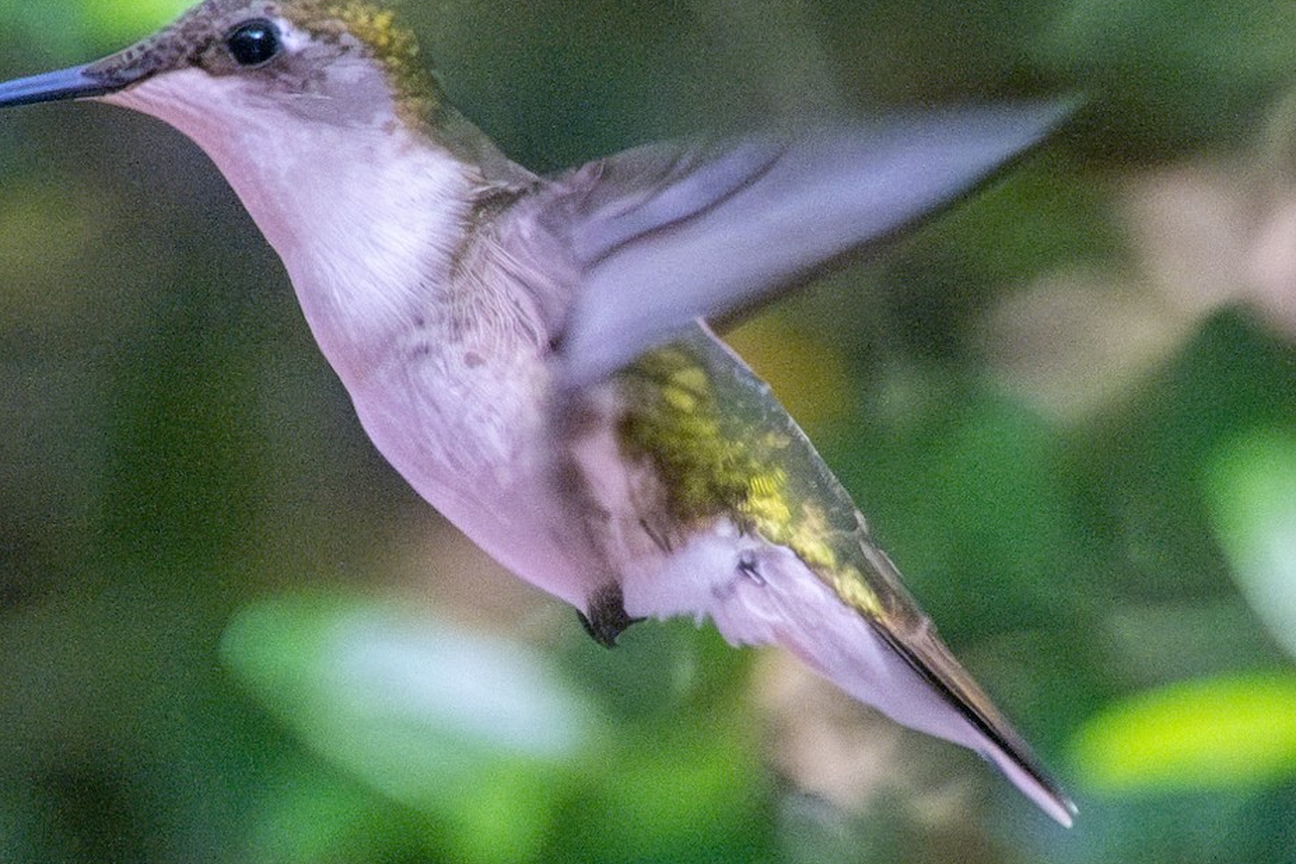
Looking at this photo, what's the depth of the hummingbird at <567, 321>? I need it in meters. A rough figure will do. Answer: 0.16 m.
Would a 0.01 m slot accommodate the hummingbird at <567, 321> widthwise? Yes or no? Answer: No.
